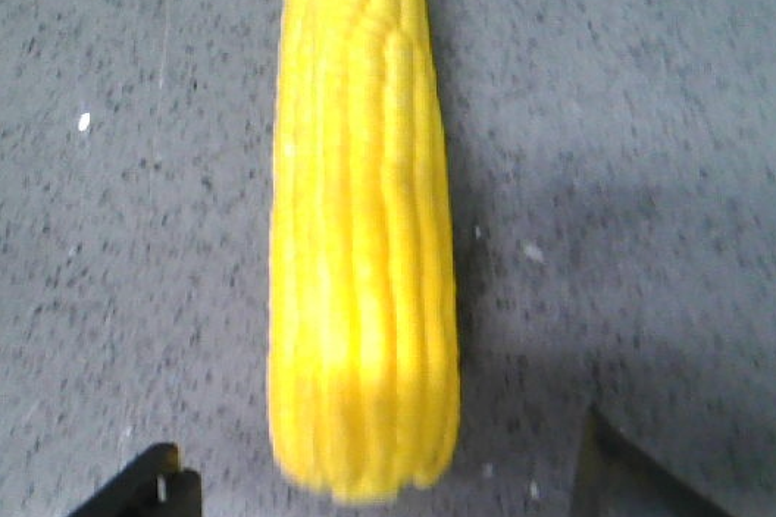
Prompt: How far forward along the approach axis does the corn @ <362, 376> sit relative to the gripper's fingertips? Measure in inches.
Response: Approximately 2.5 in.

